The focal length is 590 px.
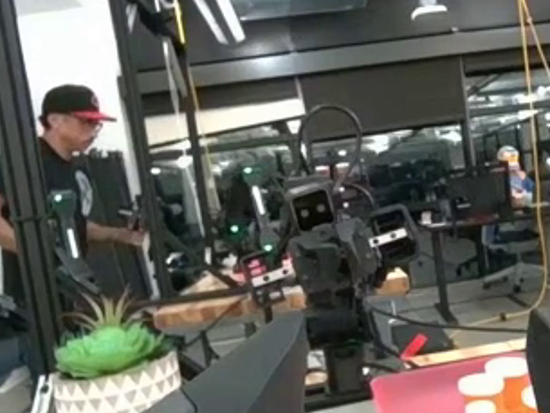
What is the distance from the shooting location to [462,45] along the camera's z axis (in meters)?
4.373

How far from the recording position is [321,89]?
4.438 meters

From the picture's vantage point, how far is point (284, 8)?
4.325m

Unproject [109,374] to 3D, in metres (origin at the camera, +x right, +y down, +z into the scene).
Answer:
(-0.169, 0.175, 0.634)

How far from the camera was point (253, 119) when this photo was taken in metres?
4.449

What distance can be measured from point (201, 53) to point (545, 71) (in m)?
2.617

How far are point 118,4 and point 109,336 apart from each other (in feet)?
6.151

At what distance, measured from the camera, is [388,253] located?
62.0cm

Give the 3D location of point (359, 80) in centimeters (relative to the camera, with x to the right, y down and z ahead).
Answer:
(64.9, -94.8, 442.7)

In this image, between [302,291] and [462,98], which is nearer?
[302,291]

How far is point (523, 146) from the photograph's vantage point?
4335mm

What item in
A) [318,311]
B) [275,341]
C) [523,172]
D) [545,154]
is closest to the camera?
[275,341]

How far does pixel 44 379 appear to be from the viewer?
76.1cm

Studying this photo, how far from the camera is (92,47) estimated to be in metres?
3.955

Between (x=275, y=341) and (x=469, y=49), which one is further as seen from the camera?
(x=469, y=49)

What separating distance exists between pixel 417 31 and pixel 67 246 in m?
4.052

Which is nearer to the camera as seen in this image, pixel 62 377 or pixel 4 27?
pixel 62 377

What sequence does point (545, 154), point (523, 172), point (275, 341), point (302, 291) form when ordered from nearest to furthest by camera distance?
1. point (275, 341)
2. point (302, 291)
3. point (523, 172)
4. point (545, 154)

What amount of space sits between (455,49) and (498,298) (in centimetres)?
190.9

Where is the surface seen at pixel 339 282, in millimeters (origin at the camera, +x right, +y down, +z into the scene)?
(65, 75, 577)

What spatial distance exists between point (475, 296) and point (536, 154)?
117.1cm

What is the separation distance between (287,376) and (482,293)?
171.44 inches

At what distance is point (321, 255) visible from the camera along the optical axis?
58.4 centimetres
